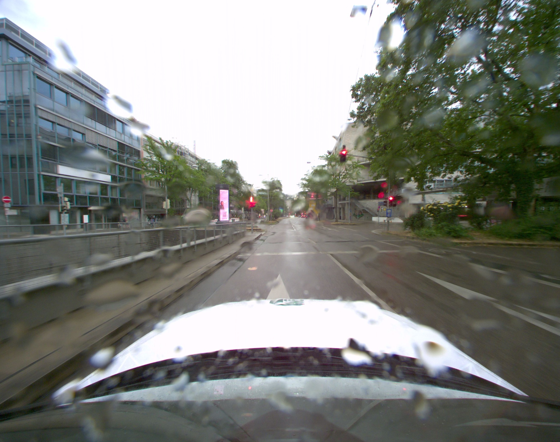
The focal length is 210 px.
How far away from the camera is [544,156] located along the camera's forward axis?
15069 millimetres

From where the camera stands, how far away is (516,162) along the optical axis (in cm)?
1392

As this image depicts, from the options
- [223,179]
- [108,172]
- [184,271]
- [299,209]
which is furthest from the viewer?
[223,179]

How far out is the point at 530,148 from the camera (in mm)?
12512

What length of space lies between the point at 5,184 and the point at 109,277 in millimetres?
28517

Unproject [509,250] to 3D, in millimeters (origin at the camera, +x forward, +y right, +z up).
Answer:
(8223, 8863, -1198)

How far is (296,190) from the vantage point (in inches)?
1879

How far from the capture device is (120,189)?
34.2 meters

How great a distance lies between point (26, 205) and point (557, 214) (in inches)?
1527

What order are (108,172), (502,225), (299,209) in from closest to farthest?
(502,225)
(108,172)
(299,209)

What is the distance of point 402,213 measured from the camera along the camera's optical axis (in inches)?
1663

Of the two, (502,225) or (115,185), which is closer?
(502,225)

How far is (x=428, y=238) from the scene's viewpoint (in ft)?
39.5

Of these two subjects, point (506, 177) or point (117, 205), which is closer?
point (506, 177)

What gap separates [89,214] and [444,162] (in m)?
40.3

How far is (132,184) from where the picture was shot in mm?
32174

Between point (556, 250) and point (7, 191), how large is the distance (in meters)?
35.6

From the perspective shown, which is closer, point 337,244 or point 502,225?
point 337,244

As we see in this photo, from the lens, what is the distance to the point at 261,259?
7.72m

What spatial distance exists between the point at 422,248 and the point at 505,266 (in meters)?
3.37

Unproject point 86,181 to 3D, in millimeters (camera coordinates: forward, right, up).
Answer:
(24652, -23206, 4448)

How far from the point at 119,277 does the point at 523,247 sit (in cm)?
1428

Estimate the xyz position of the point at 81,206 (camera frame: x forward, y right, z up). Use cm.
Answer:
(2402, -2321, 152)
